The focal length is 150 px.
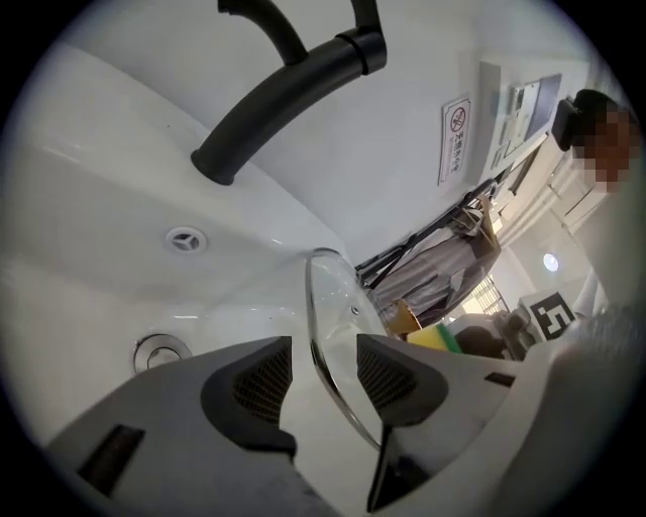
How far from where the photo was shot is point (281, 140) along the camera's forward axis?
0.18m

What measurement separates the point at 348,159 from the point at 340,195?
0.07 metres

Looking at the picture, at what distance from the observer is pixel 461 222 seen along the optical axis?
609mm

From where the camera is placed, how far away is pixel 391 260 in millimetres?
588

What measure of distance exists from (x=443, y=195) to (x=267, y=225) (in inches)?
23.76

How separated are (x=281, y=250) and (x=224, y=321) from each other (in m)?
0.12

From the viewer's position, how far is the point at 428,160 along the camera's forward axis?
30.0 cm

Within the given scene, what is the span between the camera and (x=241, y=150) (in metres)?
0.10

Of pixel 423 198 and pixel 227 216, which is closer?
pixel 227 216

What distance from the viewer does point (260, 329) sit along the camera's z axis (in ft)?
0.65

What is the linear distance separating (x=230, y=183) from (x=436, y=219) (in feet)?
2.22

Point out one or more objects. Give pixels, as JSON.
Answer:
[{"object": "drain", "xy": [157, 351]}]

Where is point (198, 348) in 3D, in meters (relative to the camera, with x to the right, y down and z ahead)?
(-0.136, 0.097, 0.122)

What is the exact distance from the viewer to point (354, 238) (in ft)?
1.44

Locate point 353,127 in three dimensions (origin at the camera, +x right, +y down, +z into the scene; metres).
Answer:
(0.048, -0.211, 0.195)

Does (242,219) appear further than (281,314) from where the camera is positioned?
No

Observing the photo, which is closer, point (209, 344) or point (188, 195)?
point (188, 195)

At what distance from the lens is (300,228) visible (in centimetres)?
21.4
